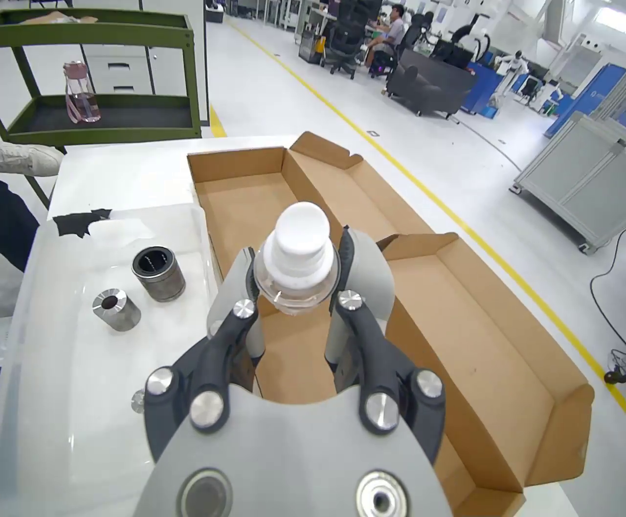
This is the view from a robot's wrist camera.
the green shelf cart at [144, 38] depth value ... 62 cm
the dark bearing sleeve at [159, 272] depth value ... 29 cm
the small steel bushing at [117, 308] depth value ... 27 cm
